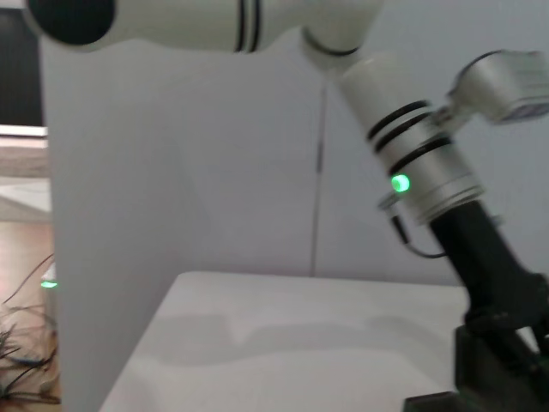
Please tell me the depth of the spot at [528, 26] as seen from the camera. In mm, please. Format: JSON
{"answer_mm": 707}
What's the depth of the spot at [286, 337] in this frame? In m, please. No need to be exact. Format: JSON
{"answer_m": 0.61}
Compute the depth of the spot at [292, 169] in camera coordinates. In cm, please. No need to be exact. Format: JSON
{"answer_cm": 77}
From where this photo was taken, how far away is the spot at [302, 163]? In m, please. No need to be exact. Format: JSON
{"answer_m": 0.76}
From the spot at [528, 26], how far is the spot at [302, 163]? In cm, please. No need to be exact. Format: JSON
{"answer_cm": 36}
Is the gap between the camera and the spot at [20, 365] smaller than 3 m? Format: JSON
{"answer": true}
